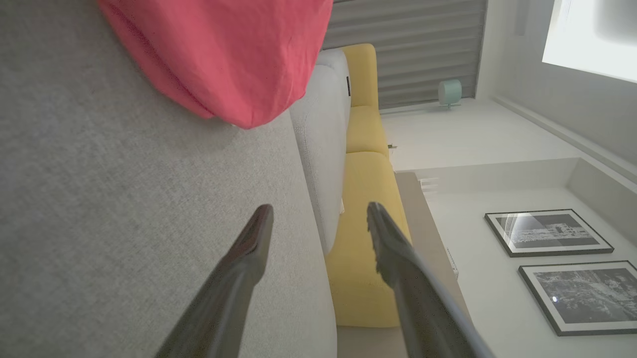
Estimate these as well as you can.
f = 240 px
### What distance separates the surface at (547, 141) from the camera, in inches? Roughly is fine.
Depth: 83 inches.

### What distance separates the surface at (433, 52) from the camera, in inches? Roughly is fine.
Depth: 129 inches.

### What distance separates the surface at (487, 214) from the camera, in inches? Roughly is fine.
Depth: 72 inches.

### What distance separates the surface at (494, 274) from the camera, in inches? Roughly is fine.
Depth: 56 inches.

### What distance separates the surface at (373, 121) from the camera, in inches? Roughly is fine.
Depth: 91 inches.

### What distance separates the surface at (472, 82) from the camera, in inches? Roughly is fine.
Depth: 135 inches.

